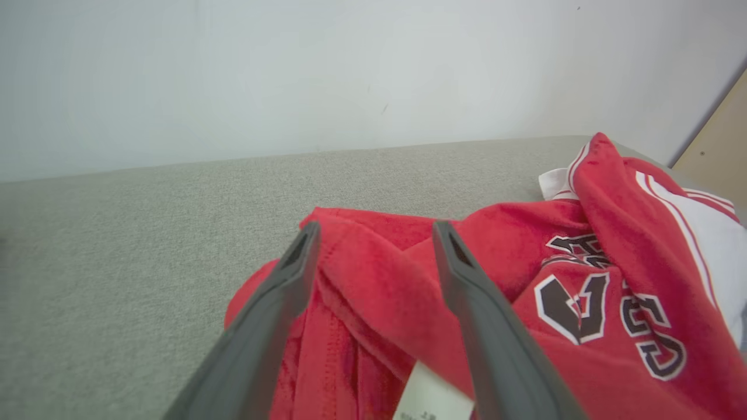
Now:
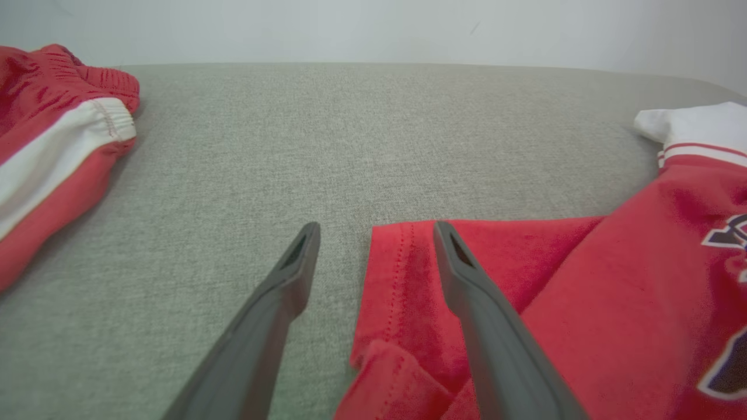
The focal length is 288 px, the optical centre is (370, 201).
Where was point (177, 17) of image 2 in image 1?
[72, 119]
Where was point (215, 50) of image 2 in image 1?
[117, 147]
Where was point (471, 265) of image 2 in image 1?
on the gripper
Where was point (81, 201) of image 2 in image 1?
out of view
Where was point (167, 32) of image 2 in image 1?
[62, 133]
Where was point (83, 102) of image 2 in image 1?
out of view
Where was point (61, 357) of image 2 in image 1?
out of view
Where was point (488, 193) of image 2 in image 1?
hidden
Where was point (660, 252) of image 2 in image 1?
hidden
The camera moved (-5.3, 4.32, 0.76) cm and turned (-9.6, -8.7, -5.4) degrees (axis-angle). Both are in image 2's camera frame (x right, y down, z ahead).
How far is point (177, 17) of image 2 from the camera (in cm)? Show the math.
Match in image 1: (72, 119)
Lens distortion: too large to triangulate
Depth ≈ 35.4 cm
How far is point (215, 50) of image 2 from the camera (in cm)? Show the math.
Match in image 1: (117, 147)
Lens distortion: too large to triangulate
Depth ≈ 38.8 cm
